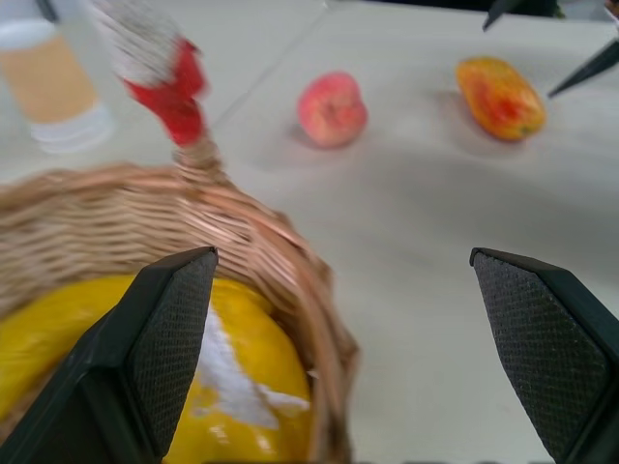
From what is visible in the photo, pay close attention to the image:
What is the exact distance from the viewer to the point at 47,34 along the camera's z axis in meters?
0.318

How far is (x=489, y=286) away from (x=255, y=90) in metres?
0.375

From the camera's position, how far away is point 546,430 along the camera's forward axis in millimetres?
72

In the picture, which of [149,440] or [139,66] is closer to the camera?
[149,440]

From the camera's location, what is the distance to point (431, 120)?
1.181 feet

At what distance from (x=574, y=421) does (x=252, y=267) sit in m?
0.138

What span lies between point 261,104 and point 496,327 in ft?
1.155

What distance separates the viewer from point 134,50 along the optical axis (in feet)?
0.355

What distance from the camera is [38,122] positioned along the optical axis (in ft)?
1.103

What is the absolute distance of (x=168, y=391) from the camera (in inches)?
2.81

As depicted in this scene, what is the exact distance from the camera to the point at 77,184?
16.9 centimetres

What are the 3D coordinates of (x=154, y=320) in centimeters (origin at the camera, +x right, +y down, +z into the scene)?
(-2.7, 1.5, 6.6)

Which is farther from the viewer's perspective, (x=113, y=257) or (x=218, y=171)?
(x=113, y=257)

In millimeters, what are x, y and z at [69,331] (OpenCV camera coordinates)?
(-121, 49, 190)

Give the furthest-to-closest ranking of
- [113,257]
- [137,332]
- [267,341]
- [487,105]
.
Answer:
[487,105], [113,257], [267,341], [137,332]

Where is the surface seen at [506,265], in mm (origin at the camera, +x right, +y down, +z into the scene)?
(45, 7, 87)

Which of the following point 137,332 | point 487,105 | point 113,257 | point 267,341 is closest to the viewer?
point 137,332

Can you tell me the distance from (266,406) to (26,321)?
0.443ft

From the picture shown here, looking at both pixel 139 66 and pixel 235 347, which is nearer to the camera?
pixel 139 66

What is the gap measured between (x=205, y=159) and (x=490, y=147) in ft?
0.879

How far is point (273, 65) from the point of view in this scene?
0.453 m

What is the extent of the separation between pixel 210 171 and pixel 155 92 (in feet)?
0.141

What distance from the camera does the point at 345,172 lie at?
1.036 feet
